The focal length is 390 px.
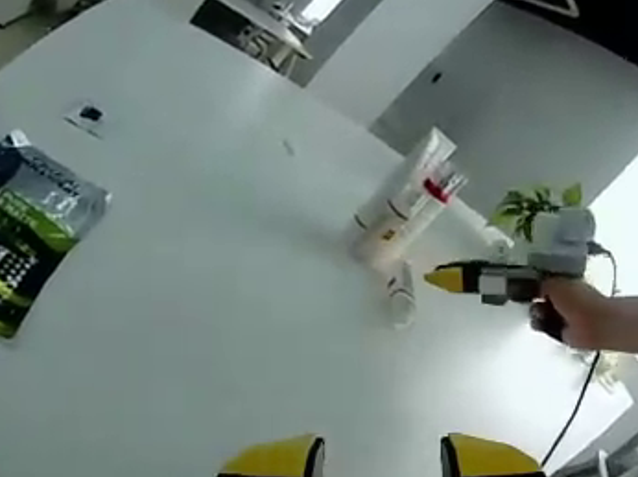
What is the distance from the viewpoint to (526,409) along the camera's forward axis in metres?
0.47

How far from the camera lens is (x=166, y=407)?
0.624ft

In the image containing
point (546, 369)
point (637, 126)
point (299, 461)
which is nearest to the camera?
point (299, 461)

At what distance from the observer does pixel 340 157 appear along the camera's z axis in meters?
0.81

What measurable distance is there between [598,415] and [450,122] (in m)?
2.96

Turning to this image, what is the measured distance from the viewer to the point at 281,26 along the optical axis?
107.59 inches

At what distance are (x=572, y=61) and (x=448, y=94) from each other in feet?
3.95

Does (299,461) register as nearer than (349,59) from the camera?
Yes

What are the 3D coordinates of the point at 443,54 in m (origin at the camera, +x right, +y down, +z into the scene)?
(1.197, -1.895, 3.499)

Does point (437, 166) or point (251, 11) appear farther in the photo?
point (251, 11)

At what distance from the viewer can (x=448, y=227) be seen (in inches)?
40.64

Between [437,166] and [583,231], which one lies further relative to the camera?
[437,166]

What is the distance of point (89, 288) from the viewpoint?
21.2 centimetres

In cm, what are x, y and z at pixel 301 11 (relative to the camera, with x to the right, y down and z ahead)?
(-39.6, -360.4, 547.0)

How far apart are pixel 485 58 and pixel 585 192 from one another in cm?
167.0

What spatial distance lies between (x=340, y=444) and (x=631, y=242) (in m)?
2.63

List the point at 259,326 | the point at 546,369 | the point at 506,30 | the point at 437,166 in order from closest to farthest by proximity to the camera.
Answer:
1. the point at 259,326
2. the point at 437,166
3. the point at 546,369
4. the point at 506,30

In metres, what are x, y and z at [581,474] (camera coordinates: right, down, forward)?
(0.787, 0.733, 0.834)

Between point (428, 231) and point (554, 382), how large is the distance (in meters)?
0.43

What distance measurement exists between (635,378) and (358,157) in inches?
85.60

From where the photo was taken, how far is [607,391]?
98.0 centimetres

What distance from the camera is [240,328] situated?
0.905 ft

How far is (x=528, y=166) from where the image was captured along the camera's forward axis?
102.49 inches
